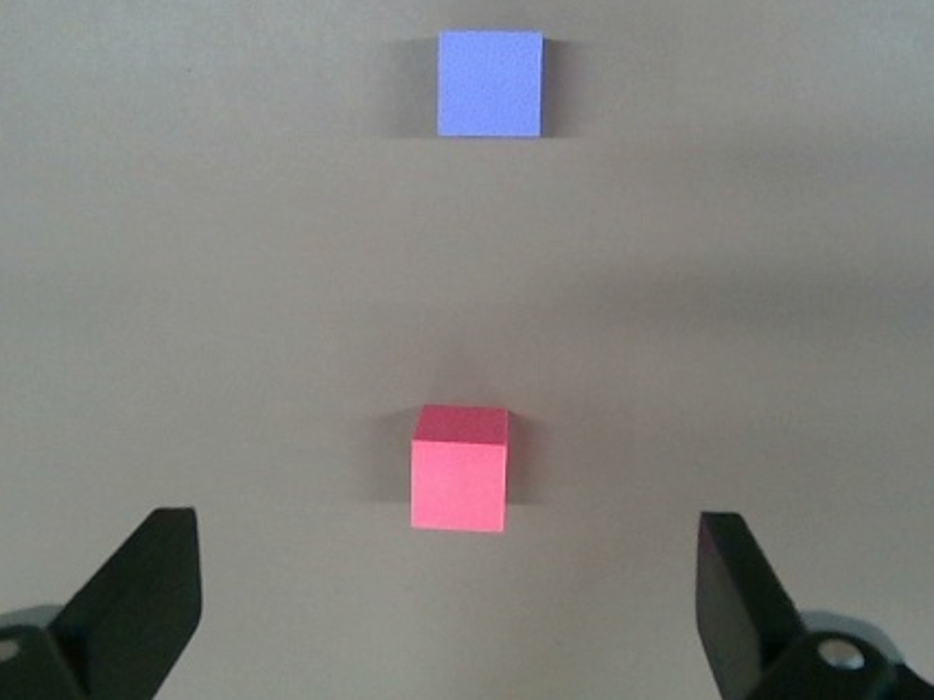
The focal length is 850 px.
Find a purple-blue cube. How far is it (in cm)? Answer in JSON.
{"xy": [486, 68], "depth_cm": 49.4}
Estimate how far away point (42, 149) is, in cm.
56.5
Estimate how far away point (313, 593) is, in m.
0.630
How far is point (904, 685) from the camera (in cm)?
10.3
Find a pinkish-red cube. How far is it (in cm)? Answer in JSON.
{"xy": [458, 440], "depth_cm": 54.9}
